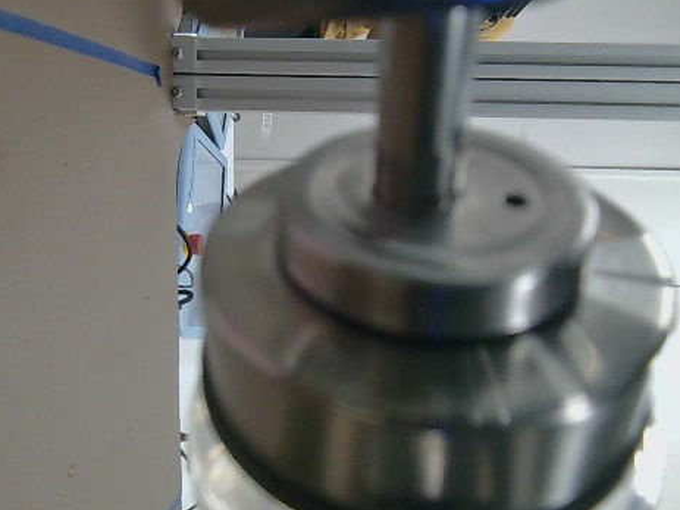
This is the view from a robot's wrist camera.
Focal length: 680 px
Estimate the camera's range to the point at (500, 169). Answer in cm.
18.8 centimeters

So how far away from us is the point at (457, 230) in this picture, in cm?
15.9 centimeters

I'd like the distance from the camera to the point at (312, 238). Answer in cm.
15.5 centimeters

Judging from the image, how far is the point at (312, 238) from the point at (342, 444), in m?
0.046 meters

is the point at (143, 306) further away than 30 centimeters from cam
Yes

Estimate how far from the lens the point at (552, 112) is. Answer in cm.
59.0 centimeters

